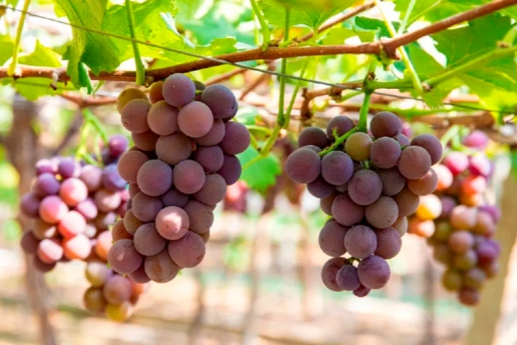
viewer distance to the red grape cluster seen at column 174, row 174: 22.1 inches
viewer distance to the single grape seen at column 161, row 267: 21.9 inches
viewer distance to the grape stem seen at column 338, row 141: 23.1 inches
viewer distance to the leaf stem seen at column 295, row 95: 25.6 inches
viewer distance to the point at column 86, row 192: 32.2 inches
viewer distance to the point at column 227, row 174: 23.2 inches
